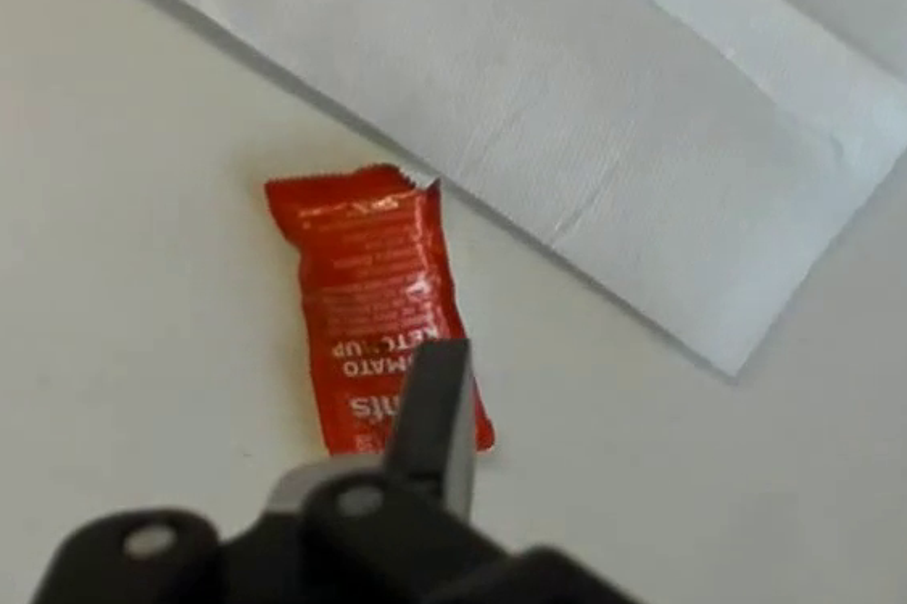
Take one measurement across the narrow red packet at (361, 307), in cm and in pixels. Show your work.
Physical size ≈ 3.3 cm
Opposite edges: (306, 321), (451, 286)
Apparent size = √((451 − 306)² + (321 − 286)²) = 149 px
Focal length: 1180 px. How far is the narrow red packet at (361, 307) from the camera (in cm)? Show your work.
Distance from the camera = focal length × physical size / apparent size = 1180 × 3.3 / 149 = 26.1 cm
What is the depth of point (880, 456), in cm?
27.6
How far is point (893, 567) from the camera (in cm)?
28.1
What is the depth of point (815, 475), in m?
0.28
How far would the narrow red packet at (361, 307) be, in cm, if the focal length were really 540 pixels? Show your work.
Distance from the camera = focal length × physical size / apparent size = 540 × 3.3 / 149 = 12.0 cm
